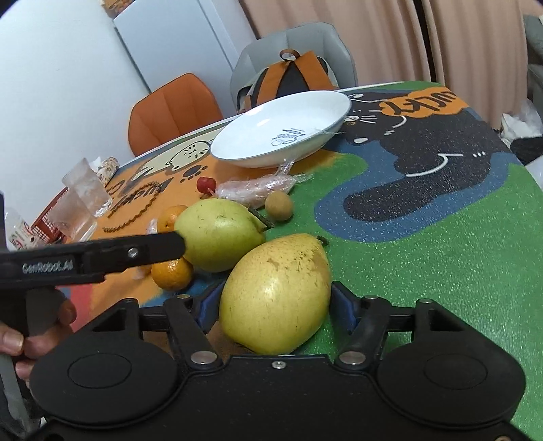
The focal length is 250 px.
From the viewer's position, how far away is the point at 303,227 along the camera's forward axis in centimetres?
22.6

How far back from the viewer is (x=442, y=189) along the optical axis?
0.636 feet

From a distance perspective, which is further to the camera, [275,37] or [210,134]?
[275,37]

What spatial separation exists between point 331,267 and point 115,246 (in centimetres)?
14.6

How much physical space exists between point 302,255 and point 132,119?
4.228 ft

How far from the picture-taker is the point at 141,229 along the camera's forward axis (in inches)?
13.32

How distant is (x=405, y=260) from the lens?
164mm

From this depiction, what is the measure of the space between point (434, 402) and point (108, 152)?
1266mm

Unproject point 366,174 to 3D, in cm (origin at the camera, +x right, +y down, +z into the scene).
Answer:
(8.9, -5.0, 24.5)

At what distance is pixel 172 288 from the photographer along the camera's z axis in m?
0.211

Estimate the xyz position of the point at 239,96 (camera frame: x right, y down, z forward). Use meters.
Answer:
(-0.144, -0.464, 0.836)

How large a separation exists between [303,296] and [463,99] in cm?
180.4

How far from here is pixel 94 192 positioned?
44.3 cm

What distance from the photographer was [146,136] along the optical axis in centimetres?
106.7

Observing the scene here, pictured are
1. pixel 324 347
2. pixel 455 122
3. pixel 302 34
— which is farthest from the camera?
pixel 302 34

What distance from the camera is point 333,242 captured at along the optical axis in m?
0.200

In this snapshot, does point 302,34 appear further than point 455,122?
Yes

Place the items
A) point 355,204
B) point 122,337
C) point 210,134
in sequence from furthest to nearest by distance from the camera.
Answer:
point 210,134, point 355,204, point 122,337

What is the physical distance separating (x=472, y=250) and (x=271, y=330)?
0.152 metres

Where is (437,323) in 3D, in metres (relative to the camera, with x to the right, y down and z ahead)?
(0.057, 0.036, 0.074)

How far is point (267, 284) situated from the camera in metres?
0.112

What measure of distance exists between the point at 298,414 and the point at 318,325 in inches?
3.17
